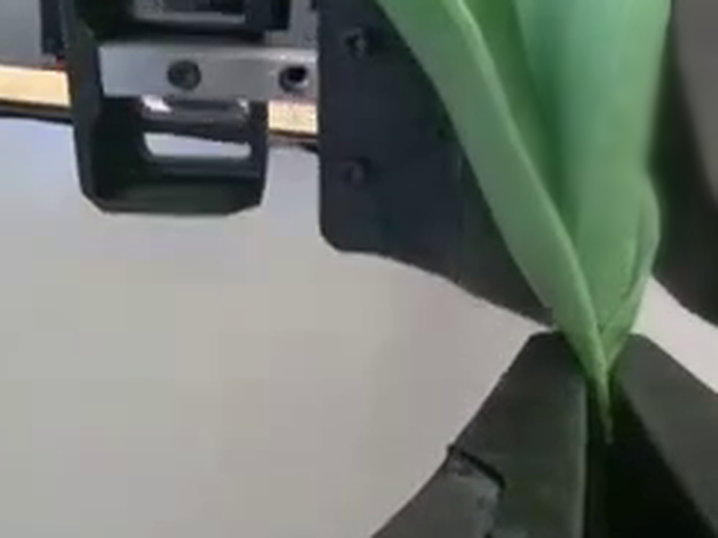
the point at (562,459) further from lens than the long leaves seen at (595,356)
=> No
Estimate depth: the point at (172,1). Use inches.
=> Approx. 7.0 in
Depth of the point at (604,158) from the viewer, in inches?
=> Approx. 3.7 in
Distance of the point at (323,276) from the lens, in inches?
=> Approx. 19.2 in
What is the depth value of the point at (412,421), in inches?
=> Approx. 15.5 in
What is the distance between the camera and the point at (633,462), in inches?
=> Approx. 3.3 in
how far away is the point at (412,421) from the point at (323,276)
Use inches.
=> Approx. 4.6 in
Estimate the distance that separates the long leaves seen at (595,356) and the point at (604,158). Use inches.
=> Approx. 0.8 in
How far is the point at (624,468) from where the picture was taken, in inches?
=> Approx. 3.4 in
